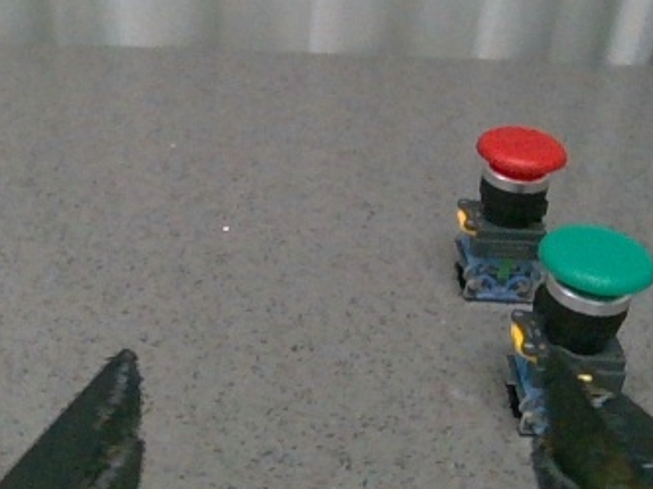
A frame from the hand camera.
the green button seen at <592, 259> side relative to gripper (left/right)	Right
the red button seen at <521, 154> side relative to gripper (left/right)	Right
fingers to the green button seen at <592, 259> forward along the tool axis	0.138 m
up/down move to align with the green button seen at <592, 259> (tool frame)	0.079 m down
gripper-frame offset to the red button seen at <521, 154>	0.105 m right / 0.083 m down / 0.223 m forward
